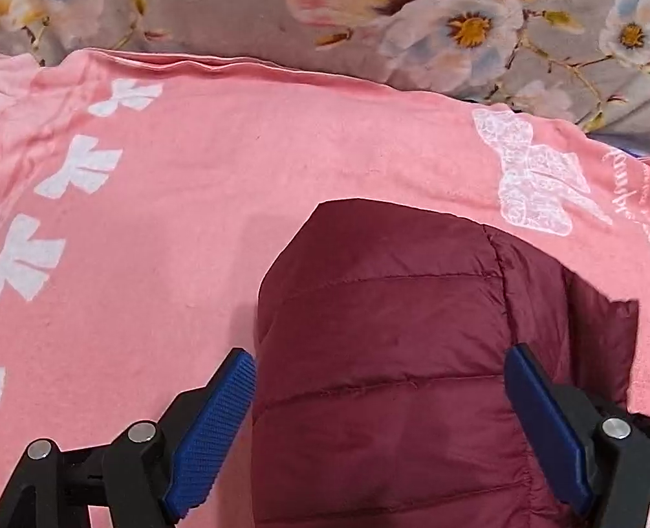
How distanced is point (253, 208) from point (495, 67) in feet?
1.460

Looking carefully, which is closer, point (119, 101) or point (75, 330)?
point (75, 330)

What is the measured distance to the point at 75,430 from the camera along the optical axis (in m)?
0.231

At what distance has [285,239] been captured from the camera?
38.3 centimetres

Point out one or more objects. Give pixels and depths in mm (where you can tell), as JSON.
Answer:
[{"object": "dark red quilted jacket", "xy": [391, 275]}, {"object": "pink blanket", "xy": [171, 223], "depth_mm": 378}]

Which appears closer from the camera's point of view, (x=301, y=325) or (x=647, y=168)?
(x=301, y=325)

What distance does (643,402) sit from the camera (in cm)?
28.6

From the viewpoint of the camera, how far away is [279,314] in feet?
0.728

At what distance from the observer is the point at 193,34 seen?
0.474 metres

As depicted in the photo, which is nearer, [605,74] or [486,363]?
[486,363]

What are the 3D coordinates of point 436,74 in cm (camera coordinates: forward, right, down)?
(54.6, 16.6, -29.3)

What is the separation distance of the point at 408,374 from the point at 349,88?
19.25 inches

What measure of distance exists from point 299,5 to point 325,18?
0.040 meters

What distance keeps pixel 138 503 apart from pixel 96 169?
45.4cm

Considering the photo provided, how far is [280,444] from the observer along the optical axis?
0.175m

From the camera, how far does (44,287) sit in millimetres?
304

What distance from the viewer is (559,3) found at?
412mm

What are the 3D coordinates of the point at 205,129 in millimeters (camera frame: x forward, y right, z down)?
(465, -154, -165)
